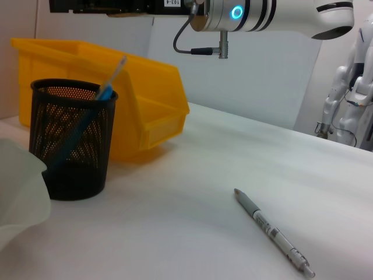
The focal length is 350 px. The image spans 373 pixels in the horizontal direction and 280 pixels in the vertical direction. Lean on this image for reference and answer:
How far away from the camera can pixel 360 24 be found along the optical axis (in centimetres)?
217.9

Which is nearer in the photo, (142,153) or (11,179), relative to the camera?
(11,179)

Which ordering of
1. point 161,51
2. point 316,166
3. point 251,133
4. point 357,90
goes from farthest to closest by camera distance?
1. point 357,90
2. point 161,51
3. point 251,133
4. point 316,166

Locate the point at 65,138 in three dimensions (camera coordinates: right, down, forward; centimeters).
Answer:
(-11.1, -0.3, 33.6)

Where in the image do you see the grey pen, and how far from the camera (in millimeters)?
[274,234], 357 millimeters

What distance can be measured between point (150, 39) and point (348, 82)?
1534 millimetres

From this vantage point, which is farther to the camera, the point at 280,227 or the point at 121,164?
the point at 121,164

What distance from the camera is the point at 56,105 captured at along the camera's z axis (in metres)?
0.32

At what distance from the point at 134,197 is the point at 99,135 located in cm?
8.1

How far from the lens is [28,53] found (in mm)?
467

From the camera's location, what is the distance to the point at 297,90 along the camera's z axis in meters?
0.84

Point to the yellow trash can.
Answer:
[146,94]

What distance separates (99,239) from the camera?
308 mm

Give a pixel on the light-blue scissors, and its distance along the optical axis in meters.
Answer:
(88, 119), 0.335 meters

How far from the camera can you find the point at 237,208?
409mm

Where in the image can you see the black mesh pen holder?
(73,141)

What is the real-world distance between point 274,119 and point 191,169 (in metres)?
0.45

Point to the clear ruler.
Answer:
[117, 66]

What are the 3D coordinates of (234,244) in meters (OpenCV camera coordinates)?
(0.049, 0.098, 0.339)

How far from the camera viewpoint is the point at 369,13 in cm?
213.9

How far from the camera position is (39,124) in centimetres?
33.5

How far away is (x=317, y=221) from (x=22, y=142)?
0.38 m
